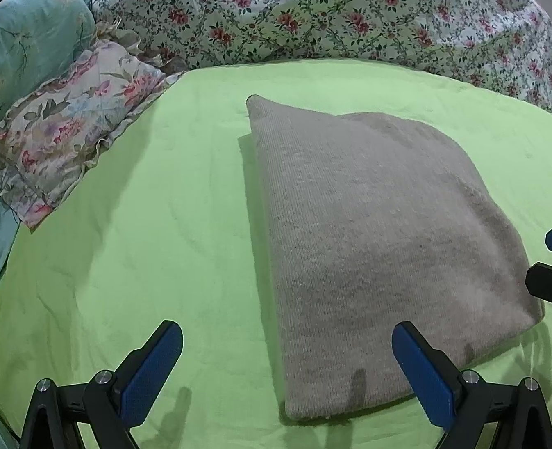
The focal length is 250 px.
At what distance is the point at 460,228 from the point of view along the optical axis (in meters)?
0.162

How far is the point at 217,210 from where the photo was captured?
272 mm

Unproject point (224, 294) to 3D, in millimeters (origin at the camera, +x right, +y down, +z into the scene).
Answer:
(-45, 60, 211)

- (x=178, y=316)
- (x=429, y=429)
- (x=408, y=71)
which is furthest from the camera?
(x=408, y=71)

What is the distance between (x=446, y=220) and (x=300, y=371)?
15.5cm

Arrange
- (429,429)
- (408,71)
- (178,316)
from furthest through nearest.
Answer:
1. (408,71)
2. (178,316)
3. (429,429)

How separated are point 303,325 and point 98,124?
0.491 meters

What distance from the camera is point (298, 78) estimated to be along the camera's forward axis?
448 mm

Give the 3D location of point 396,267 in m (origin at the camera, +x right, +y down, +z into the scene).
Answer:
(0.080, 0.027, 0.154)

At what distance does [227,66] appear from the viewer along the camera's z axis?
19.75 inches

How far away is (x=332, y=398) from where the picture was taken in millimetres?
125

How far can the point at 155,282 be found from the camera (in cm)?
22.5

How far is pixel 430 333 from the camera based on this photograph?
0.131 metres

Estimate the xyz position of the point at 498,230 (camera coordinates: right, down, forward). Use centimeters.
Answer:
(19.4, 0.0, 15.9)

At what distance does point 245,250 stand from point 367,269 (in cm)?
12.0

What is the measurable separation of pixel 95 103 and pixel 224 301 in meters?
0.455

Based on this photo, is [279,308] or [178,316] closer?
[279,308]

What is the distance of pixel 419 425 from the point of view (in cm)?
12.0

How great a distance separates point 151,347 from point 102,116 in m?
0.481

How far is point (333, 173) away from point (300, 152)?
0.043 meters

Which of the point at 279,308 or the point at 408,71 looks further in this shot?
the point at 408,71

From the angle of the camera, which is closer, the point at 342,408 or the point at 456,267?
the point at 342,408

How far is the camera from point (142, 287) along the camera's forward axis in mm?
224
